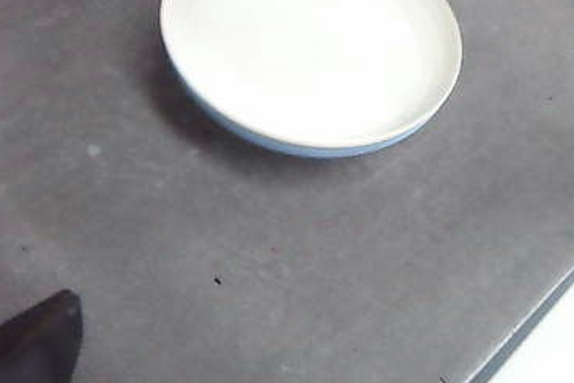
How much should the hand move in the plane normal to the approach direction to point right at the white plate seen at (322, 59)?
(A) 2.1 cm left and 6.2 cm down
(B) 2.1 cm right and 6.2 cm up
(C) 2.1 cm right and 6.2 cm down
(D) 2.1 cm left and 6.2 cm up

A

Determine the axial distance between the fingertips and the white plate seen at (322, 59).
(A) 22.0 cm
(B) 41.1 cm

B

